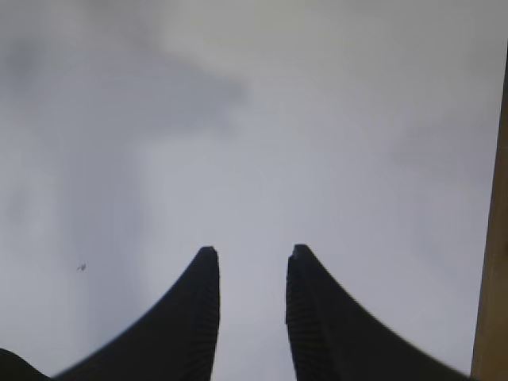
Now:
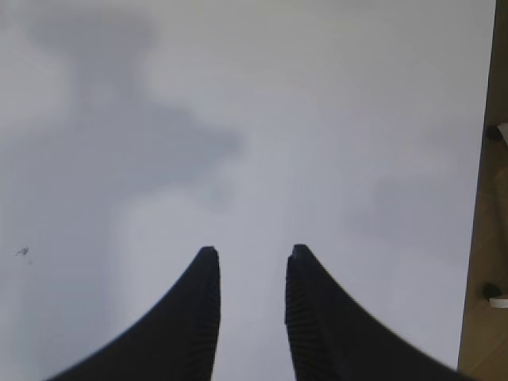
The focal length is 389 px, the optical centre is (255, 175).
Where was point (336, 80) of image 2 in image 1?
[349, 84]
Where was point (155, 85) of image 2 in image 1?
[180, 109]
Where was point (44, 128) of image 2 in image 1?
[87, 159]
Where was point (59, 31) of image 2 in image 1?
[89, 68]
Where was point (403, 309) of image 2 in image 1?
[422, 293]
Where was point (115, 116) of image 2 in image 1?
[147, 142]
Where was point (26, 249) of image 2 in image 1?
[84, 266]
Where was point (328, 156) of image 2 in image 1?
[345, 159]
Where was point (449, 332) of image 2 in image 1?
[466, 311]
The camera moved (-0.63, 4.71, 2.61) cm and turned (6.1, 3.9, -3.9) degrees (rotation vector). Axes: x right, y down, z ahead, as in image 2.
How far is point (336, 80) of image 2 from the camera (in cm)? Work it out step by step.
Match in image 1: (349, 84)
Lens distortion: small
With the camera's turn undone = (349, 84) rotated by (-6.1, -3.9, 3.9) degrees = (324, 133)
Shift in y = 133 - 80 = 53 px
Pixels from centre = 133 - 175 = -42 px
Depth = (focal length × move down - pixels from centre × move ahead) / shift = (389 × 4.71 - (-42) × 2.61) / 53 = (1832.19 - (-109.62)) / 53 = 1941.81 / 53 = 36.6 cm
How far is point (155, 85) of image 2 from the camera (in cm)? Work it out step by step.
Match in image 1: (180, 109)
Lens distortion: small
With the camera's turn undone = (180, 109) rotated by (-6.1, -3.9, 3.9) degrees = (157, 144)
Shift in y = 144 - 85 = 59 px
Pixels from centre = 144 - 175 = -31 px
Depth = (focal length × move down - pixels from centre × move ahead) / shift = (389 × 4.71 - (-31) × 2.61) / 59 = (1832.19 - (-80.91)) / 59 = 1913.1 / 59 = 32.4 cm
